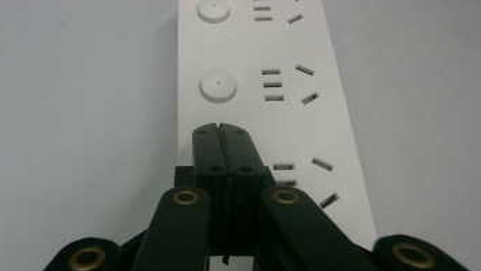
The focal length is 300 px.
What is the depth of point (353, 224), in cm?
10.0
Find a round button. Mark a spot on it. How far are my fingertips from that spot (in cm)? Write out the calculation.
Where the fingertips would meet: pixel (212, 153), depth ≈ 10.8 cm
Round button: pixel (219, 86), depth ≈ 12.4 cm
Ahead = object depth − fingertip depth = 12.4 − 10.8 = 1.6 cm
Right of the fingertips ≈ 0.3 cm
Down from the fingertips ≈ -2.8 cm
Distance = √(ahead² + right² + down²) = √(1.6² + 0.3² + (-2.8)²) = 3.2 cm
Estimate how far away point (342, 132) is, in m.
0.117
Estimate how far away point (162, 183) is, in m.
0.141
